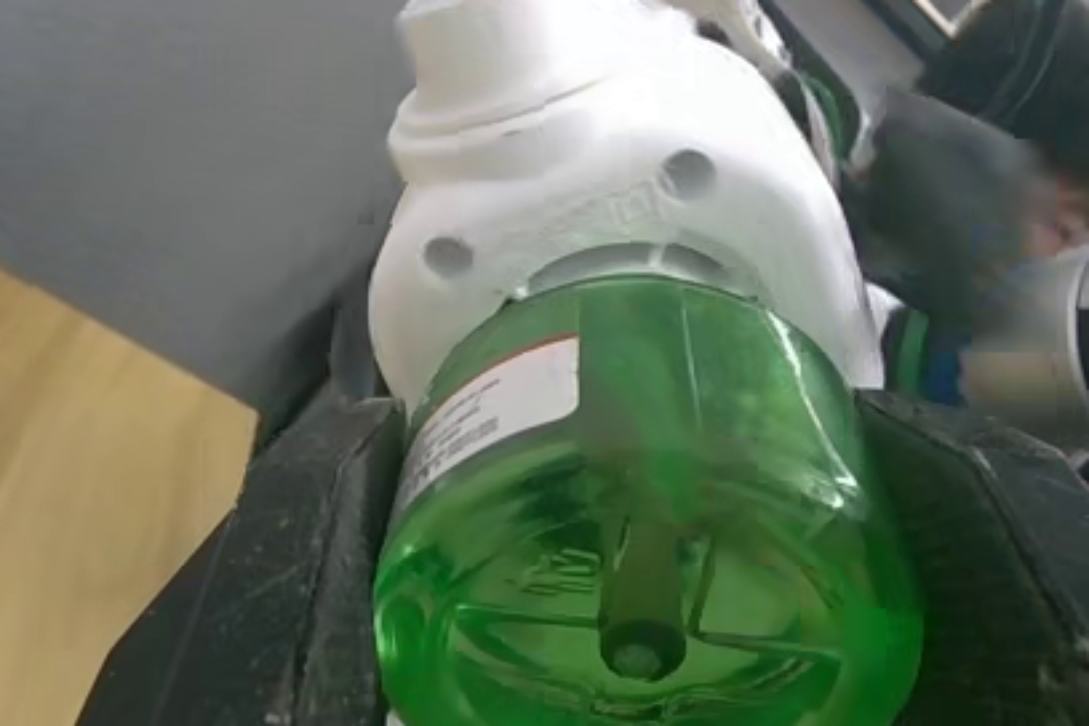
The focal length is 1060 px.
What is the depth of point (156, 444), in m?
0.513
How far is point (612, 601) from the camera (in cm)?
8.0
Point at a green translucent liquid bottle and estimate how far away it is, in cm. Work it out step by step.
Pixel: (647, 612)
Edges: (385, 552), (898, 552)
Apparent span = 898 - 385 = 513 px
Physical span ~ 3.8 cm
Distance from the camera = focal length * physical span / apparent span = 1060 * 3.8 / 513 = 7.9 cm
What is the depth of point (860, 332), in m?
0.128
